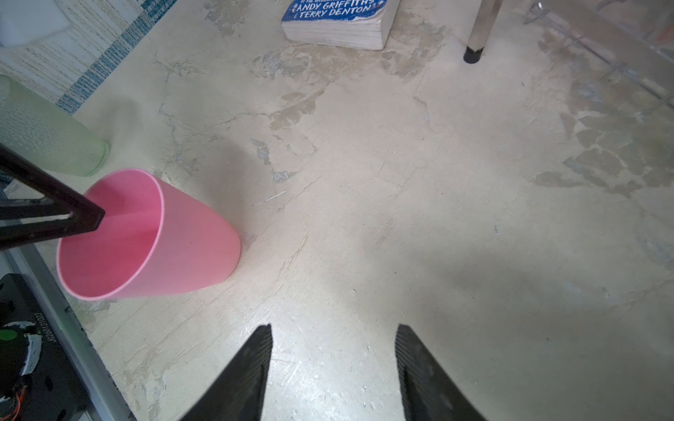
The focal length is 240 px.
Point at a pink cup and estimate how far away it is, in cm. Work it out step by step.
Pixel: (162, 247)
Edge pixels: (142, 170), (151, 295)
Span in pixels = sqrt((151 - 142)^2 + (295 - 170)^2) = 125 px
Physical span ≈ 7.8 cm
Depth = focal length * physical span / span in pixels = 240 * 7.8 / 125 = 15.0 cm
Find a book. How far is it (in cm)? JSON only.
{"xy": [352, 24], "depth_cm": 25.6}
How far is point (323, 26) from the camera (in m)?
0.274
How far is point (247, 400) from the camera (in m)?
0.072
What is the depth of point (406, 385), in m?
0.083
